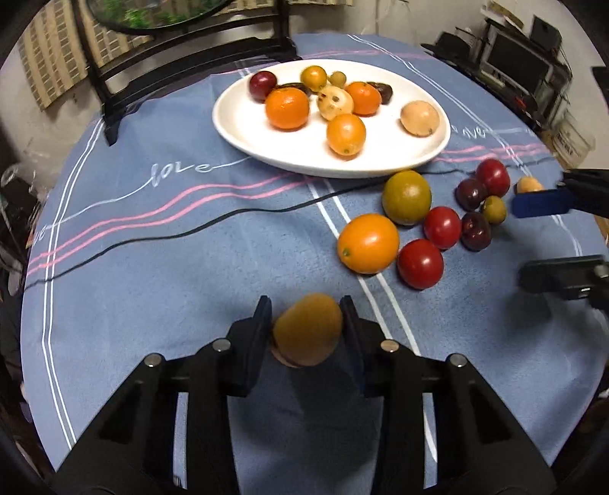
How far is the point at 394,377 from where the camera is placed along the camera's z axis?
0.06 meters

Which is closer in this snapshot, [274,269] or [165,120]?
[274,269]

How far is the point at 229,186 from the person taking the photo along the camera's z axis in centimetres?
18.0

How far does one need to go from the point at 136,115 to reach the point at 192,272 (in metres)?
0.34

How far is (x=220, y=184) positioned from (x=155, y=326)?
4.78 inches

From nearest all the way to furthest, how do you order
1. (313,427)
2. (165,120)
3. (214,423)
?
(214,423) < (313,427) < (165,120)

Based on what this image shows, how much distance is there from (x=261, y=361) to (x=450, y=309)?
5.11 inches

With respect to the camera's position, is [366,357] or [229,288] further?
[229,288]

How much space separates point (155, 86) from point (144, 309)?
14.84 inches

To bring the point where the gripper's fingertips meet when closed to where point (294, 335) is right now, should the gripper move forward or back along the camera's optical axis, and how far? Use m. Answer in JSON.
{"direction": "back", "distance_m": 0.038}

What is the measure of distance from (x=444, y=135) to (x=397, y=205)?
105 mm

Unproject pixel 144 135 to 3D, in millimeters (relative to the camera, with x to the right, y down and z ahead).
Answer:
(-213, -142, 236)

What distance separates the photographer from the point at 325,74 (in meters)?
0.24

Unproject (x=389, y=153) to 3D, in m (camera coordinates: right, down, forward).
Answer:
(0.080, -0.083, 0.199)

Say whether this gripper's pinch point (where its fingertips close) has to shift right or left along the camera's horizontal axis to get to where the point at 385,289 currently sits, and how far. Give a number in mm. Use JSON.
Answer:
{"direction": "right", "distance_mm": 53}

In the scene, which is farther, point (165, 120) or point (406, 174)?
point (165, 120)

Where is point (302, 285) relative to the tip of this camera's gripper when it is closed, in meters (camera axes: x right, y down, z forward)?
(-0.001, -0.007, 0.015)

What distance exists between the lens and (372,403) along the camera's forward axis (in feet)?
0.35

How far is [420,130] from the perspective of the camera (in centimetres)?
19.8

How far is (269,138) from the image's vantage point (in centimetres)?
21.0

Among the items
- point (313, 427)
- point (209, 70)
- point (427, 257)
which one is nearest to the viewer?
point (313, 427)

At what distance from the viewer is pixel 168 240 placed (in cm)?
15.8

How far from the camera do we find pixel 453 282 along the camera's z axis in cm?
14.5

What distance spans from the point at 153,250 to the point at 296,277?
0.11 metres

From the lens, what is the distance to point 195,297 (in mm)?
138

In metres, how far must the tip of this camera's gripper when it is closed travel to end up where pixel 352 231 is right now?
0.05

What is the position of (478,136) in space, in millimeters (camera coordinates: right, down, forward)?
(245, -148, 235)
